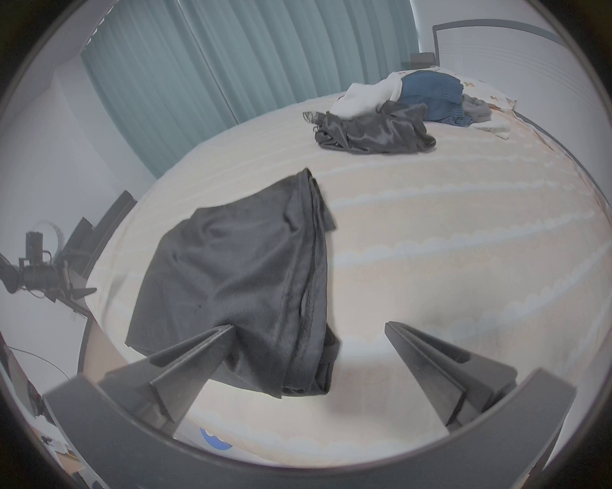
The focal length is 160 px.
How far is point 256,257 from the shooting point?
157 millimetres

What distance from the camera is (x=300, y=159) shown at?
29.9 cm

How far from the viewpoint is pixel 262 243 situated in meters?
0.164

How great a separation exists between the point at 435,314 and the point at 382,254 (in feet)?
0.219

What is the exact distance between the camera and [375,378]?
87mm

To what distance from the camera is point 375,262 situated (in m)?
0.139

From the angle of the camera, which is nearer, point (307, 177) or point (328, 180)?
point (307, 177)

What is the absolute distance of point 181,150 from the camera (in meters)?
1.504

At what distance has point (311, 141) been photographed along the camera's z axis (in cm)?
34.5

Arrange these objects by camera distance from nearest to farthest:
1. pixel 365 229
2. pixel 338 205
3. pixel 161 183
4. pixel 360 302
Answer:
1. pixel 360 302
2. pixel 365 229
3. pixel 338 205
4. pixel 161 183

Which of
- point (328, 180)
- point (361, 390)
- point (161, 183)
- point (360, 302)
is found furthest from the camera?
point (161, 183)

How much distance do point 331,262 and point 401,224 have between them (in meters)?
0.082

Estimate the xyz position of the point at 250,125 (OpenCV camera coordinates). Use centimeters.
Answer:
(-32.5, -70.9, 82.0)

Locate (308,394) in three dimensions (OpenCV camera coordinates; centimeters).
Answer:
(0.2, 9.9, 8.7)

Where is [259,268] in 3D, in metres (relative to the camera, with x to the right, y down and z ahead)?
(-0.039, 0.020, 0.138)

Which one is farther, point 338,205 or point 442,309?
point 338,205

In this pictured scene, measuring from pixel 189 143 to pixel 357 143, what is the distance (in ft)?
6.890

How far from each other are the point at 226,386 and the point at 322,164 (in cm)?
31.7

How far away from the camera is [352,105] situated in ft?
0.846

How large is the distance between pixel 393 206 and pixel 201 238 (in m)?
0.244

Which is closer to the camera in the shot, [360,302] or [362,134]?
[360,302]

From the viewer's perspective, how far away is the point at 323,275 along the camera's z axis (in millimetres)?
136

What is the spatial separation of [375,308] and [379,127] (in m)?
0.265
